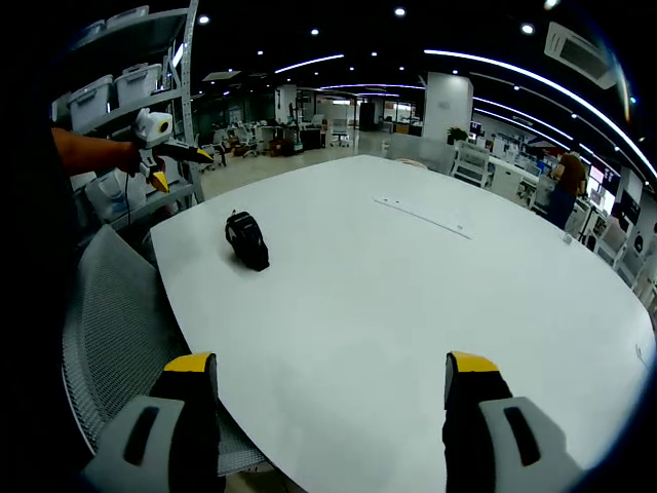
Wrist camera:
> What's the camera depth reading for the power strip located at <424, 216>? I need it in inches.
Approximately 21.6 inches.
> Depth of the tape measure located at <246, 238> from the viewer? I need it in inches.
About 13.6 inches from the camera.
> how much deeper in the frame is pixel <452, 99> than pixel <253, 363>
I need it in inches.
It's 141.6 inches farther away.
> Find the depth of pixel <195, 223>. I need it in inches.
Its depth is about 20.4 inches.
> distance from camera to pixel <166, 119>? I need it in inches.
Looks like 10.3 inches.
